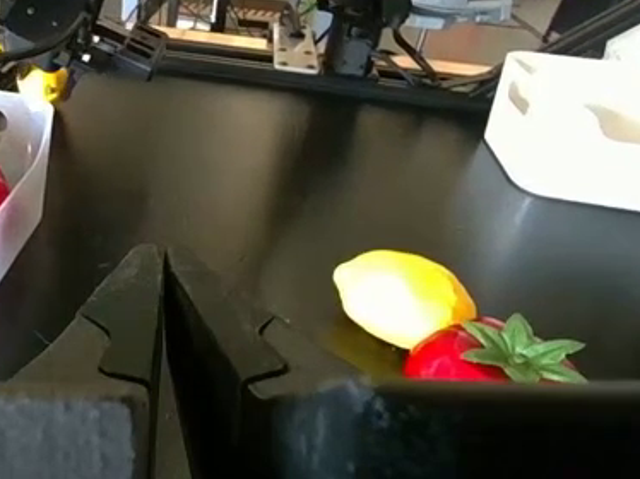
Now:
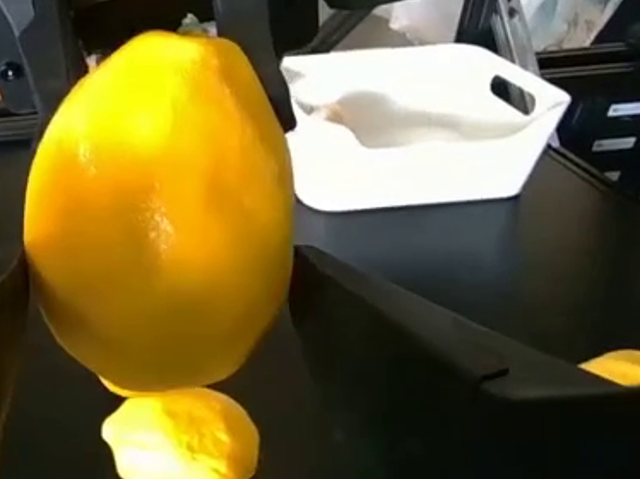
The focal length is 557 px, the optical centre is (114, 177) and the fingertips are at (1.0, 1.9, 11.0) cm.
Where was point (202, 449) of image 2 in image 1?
[436, 294]
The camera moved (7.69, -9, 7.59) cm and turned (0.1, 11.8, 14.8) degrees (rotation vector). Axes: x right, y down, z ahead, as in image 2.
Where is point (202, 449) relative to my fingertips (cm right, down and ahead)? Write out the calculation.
Match in image 1: (436, 294)
Lens distortion: small
With the camera's turn undone = (436, 294) rotated by (-0.1, -11.8, -14.8) degrees = (315, 220)
Disparity in y = 220 - 449 = -229 px
Pixels from centre = 220 - 177 = 43 px
Depth = (focal length * move down - pixels from centre * move ahead) / disparity = (557 * (-9) - 43 * 7.59) / (-229) = (-5013 - 326.37) / (-229) = -5339.37 / (-229) = 23.3 cm
Right of the camera = (x - centre x) * depth / focal length = (202 - 114) * 23.3 / 557 = 3.7 cm
Down from the camera = (y - centre y) * depth / focal length = (449 - 177) * 23.3 / 557 = 11.4 cm
Offset = (right, down, depth) - fingertips = (3.7, 11.4, 23.3) - (1.0, 1.9, 11.0) = (2.7, 9.5, 12.3) cm
Between the fingers? no
